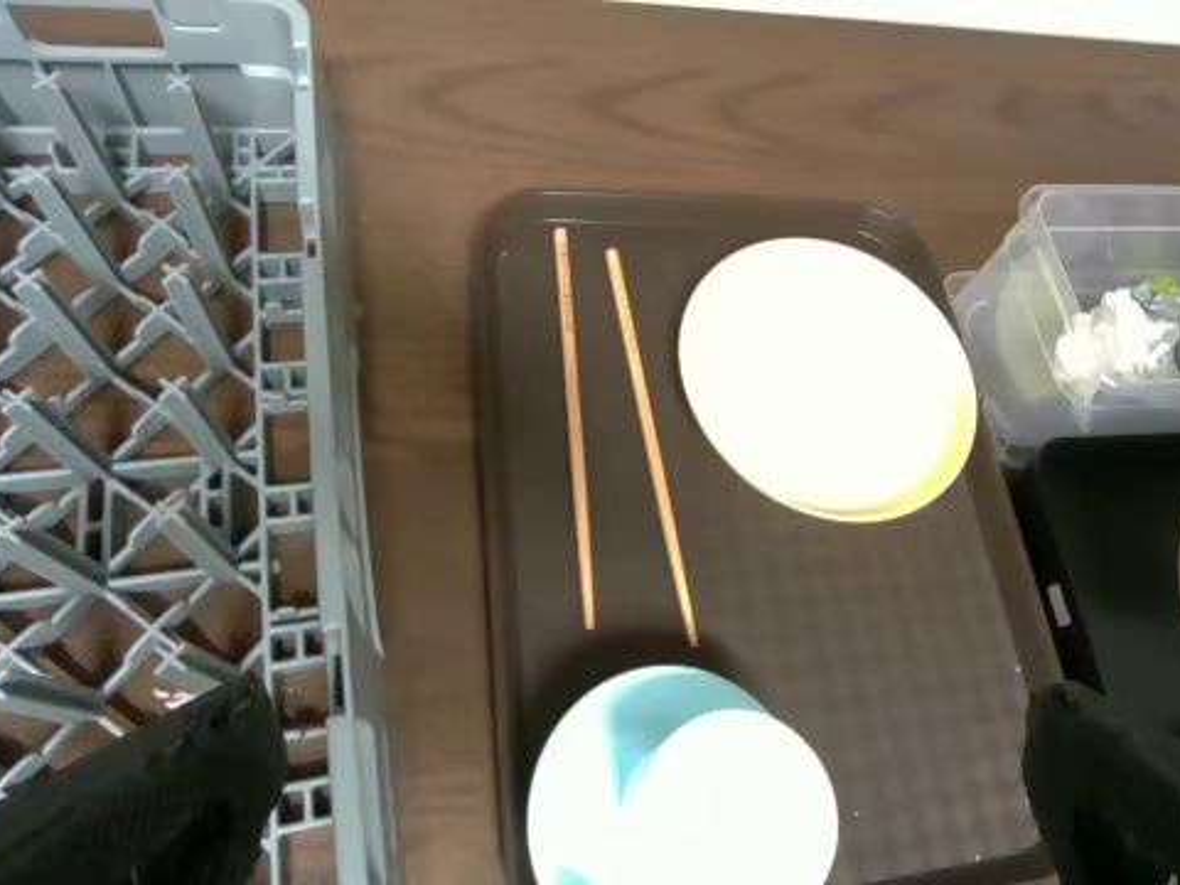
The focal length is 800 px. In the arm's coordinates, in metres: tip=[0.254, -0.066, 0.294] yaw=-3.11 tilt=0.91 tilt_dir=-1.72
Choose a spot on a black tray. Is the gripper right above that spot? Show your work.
Black tray: at (851, 623)
Going straight down, the gripper lands at: (495, 791)
Offset right in the picture ≈ 0.181 m
Offset up in the picture ≈ 0.084 m
Picture right, in the arm's axes = (cos(yaw), sin(yaw)) = (cos(-3.11), sin(-3.11)) = (-1.000, -0.032)
Picture up, in the arm's axes = (-sin(yaw), cos(yaw)) = (0.032, -1.000)
Move = offset right · picture right + offset up · picture up = 0.181 · (-1.000, -0.032) + 0.084 · (0.032, -1.000) = (-0.178, -0.090) m
Goal = tip + move = (0.254, -0.066) + (-0.178, -0.090) = (0.076, -0.156) m
Length of the move = √((-0.178)² + (-0.090)²) = 0.199 m
Lined up (within 0.02 m)? 0.199 ≥ 0.02, so no
